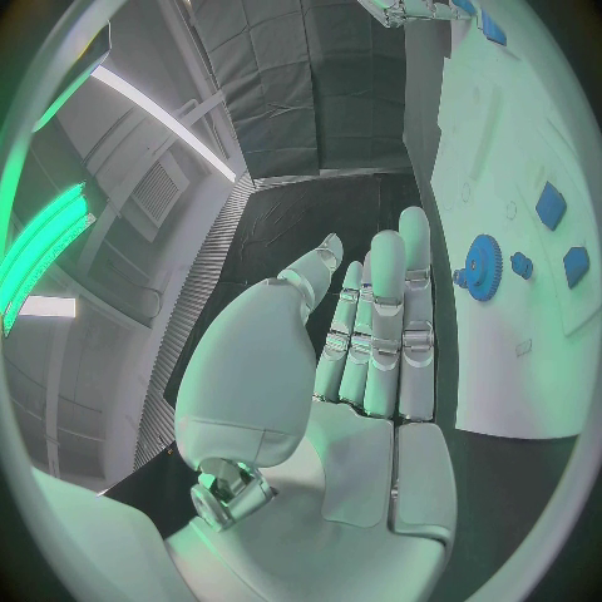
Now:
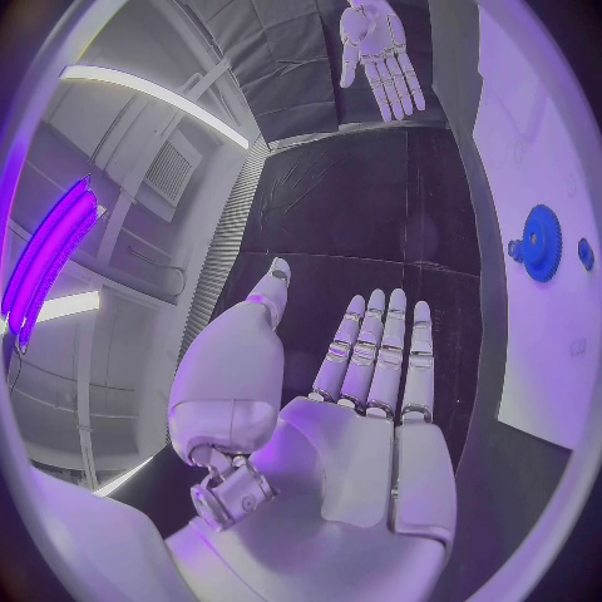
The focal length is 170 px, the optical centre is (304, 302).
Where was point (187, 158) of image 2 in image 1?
[175, 182]
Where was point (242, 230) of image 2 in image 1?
[223, 260]
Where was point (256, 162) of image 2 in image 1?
[241, 196]
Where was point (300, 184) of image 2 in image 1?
[280, 222]
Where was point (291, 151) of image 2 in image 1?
[274, 189]
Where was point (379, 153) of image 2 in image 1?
[354, 197]
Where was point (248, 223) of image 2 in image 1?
[229, 254]
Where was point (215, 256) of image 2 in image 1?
[193, 283]
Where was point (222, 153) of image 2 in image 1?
[209, 183]
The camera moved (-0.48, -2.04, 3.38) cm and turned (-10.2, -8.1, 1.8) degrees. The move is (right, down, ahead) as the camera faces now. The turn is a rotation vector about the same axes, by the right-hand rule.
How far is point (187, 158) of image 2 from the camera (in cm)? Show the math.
In image 1: (175, 182)
Lens distortion: too large to triangulate
Depth by eye ≈ 133.6 cm
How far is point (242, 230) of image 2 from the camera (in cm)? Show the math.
In image 1: (223, 260)
Lens distortion: too large to triangulate
Depth by eye ≈ 111.3 cm
